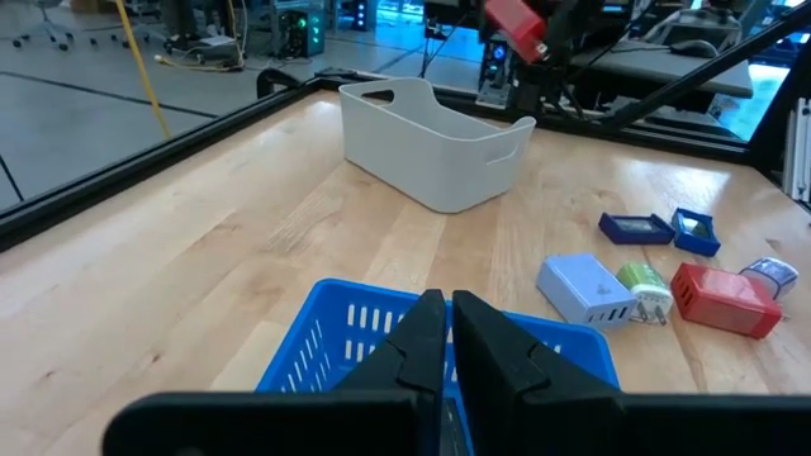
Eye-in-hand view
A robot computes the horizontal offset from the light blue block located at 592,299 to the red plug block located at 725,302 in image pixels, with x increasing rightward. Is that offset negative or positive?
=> positive
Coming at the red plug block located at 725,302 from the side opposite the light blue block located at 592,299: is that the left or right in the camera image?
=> right
